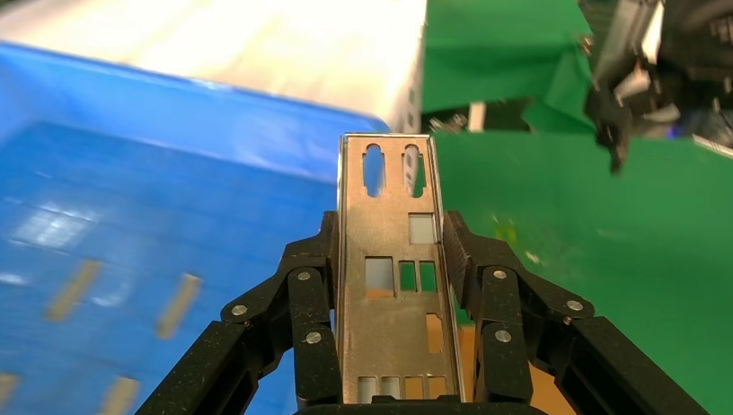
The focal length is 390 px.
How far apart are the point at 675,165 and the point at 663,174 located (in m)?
0.034

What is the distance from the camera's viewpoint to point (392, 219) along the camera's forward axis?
0.167m

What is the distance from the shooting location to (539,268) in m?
0.569

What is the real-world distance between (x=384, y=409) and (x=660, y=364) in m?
0.548

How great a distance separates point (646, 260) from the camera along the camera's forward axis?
561mm

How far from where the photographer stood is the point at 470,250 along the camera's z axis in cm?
13.4

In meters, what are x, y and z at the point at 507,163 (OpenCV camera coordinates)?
(0.259, -0.080, 0.723)

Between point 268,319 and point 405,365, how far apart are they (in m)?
0.057

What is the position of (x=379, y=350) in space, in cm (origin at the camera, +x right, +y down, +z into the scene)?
(0.5, 5.2, 14.1)

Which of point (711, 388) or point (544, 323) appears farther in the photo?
point (711, 388)

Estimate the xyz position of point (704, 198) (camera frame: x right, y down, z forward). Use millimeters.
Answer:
(547, -14, 627)

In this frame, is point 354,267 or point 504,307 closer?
point 504,307

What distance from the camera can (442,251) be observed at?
0.525ft

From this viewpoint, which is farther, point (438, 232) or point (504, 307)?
point (438, 232)

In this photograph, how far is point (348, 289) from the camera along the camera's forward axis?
0.152 meters

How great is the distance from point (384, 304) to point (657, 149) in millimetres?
786

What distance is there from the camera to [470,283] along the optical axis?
130 mm

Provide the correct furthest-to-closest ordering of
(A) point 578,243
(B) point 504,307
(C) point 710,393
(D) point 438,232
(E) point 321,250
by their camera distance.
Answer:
1. (A) point 578,243
2. (C) point 710,393
3. (D) point 438,232
4. (E) point 321,250
5. (B) point 504,307

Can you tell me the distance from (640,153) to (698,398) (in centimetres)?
43.5

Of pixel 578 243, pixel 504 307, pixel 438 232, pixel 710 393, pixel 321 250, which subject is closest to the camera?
pixel 504 307

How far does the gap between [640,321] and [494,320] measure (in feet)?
1.740

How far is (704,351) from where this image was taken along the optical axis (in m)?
0.469

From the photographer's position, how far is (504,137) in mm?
775
